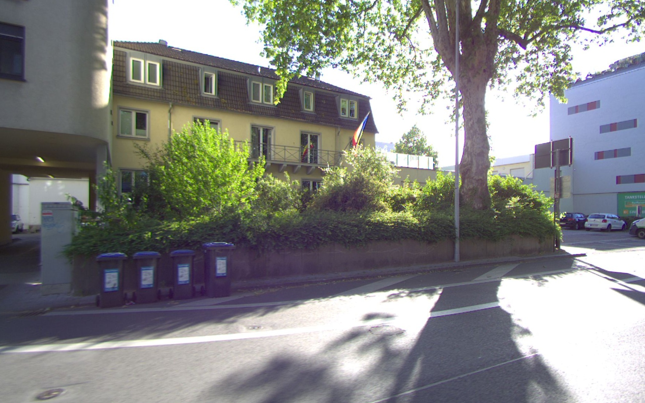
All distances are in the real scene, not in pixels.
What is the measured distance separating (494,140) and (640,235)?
1752 centimetres

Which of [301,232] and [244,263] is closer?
[244,263]

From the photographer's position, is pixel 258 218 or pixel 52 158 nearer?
pixel 258 218

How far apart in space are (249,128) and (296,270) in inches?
636

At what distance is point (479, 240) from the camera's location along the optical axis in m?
12.9

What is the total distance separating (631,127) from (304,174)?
36.7 m

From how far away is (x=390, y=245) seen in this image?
35.9 feet

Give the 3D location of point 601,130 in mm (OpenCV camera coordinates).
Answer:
(31433, -7683, 40222)

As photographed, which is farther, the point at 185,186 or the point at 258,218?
the point at 258,218

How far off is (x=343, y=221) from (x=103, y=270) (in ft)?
20.0

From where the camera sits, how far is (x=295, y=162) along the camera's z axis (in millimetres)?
24106

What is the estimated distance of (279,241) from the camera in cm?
922

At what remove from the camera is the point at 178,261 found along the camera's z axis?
7.13 meters

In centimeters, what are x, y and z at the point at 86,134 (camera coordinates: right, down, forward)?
(-688, -187, 1076)

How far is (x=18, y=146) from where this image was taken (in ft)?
41.4

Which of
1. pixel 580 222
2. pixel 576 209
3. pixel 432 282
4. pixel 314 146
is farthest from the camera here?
pixel 576 209

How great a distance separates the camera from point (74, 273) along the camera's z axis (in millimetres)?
7151

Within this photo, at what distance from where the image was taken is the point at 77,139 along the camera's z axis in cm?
1150

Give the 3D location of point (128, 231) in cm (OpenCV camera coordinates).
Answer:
(-424, 63, 799)

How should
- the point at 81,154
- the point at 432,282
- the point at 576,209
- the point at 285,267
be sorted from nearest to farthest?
the point at 432,282 → the point at 285,267 → the point at 81,154 → the point at 576,209

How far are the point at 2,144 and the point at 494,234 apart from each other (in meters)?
17.1

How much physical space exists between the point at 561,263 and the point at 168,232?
11.7 m

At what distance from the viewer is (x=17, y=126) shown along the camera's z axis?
9875 mm
